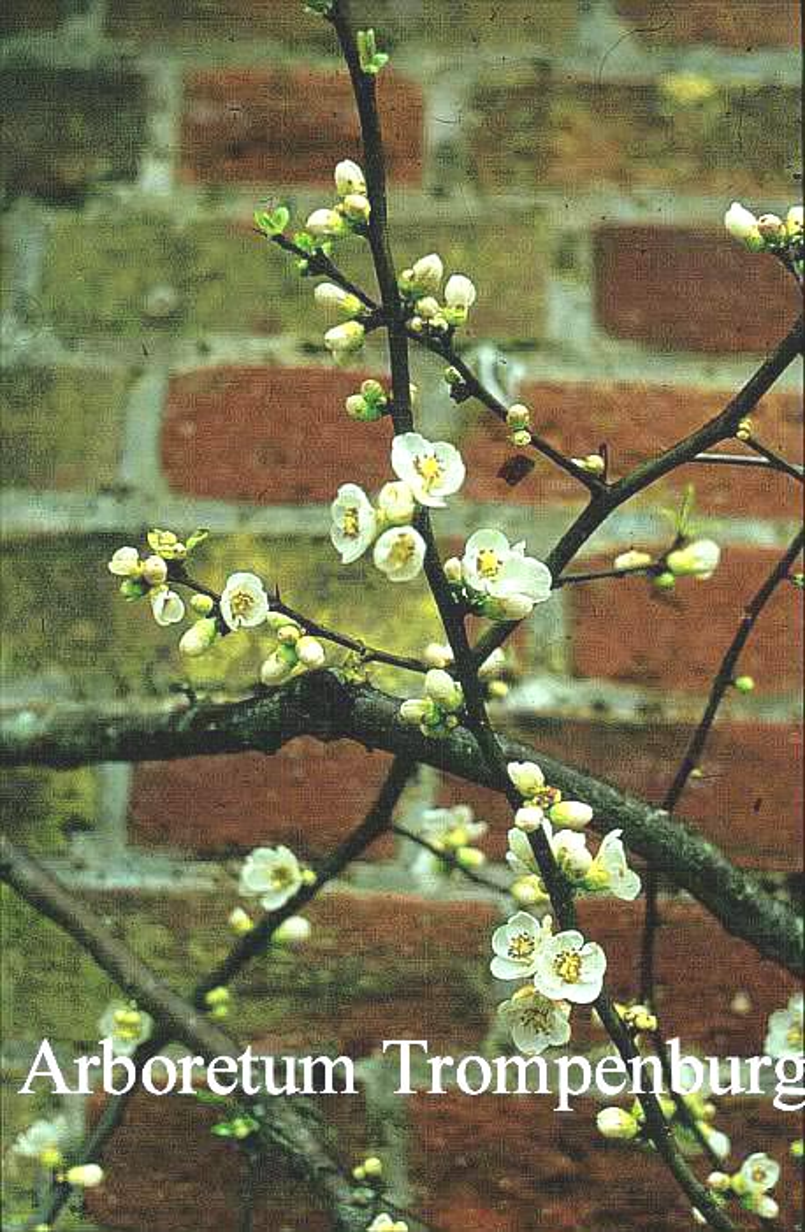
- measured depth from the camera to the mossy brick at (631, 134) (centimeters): 107.2
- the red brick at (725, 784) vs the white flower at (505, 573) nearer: white flower
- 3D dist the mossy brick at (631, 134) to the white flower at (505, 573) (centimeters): 40.5
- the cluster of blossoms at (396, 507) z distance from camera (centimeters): 70.9
